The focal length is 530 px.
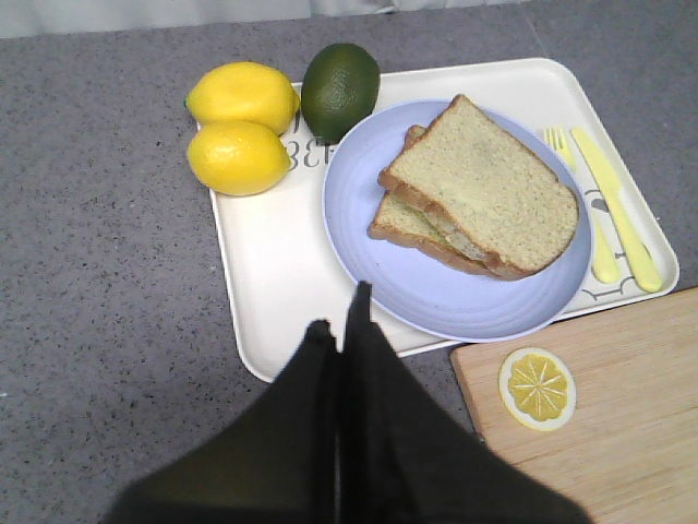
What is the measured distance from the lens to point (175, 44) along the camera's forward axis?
511 mm

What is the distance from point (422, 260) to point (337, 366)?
324 mm

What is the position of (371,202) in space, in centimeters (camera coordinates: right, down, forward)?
(1.8, -3.0, 45.7)

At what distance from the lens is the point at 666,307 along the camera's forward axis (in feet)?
1.434

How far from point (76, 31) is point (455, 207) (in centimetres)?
38.5

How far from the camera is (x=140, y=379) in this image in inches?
14.59

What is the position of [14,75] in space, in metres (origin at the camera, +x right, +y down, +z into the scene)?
(-0.291, -0.141, 0.468)

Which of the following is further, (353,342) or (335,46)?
(335,46)

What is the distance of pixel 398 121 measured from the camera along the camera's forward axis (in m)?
0.483

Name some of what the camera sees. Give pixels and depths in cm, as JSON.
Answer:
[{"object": "white tray", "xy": [272, 272], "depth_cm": 41.8}, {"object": "lime", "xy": [339, 88], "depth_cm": 43.5}, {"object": "sandwich", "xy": [476, 200], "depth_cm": 40.3}]

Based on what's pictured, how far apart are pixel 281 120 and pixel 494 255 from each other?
20.1cm

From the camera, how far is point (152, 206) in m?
0.431

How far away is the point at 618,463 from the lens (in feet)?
1.232

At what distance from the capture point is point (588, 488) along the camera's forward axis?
1.198 ft

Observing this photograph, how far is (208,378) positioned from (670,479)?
0.330 meters

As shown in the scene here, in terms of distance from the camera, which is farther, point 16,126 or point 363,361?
point 16,126

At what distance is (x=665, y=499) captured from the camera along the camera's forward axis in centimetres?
36.9
